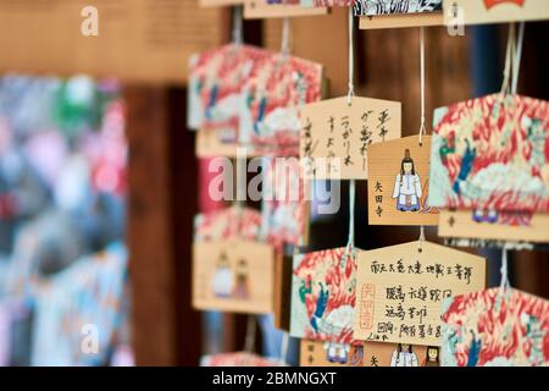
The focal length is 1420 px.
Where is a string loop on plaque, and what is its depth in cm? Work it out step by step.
Position in the image: (422, 84)
Edges: (421, 27), (421, 144)
Apparent size = 144 - 27 = 117 px
Real size ~ 8.3 cm
Depth = focal length * real size / apparent size = 1420 * 8.3 / 117 = 100.7 cm
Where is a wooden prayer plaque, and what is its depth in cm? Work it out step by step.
Position in the image: (411, 290)
Edges: (354, 319), (481, 257)
Apparent size = sqrt((481 - 354)**2 + (319 - 257)**2) = 141 px
Real size ~ 10.1 cm
Depth = focal length * real size / apparent size = 1420 * 10.1 / 141 = 101.7 cm
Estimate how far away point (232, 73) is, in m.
1.196
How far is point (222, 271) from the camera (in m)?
1.264
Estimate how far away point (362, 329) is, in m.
1.035
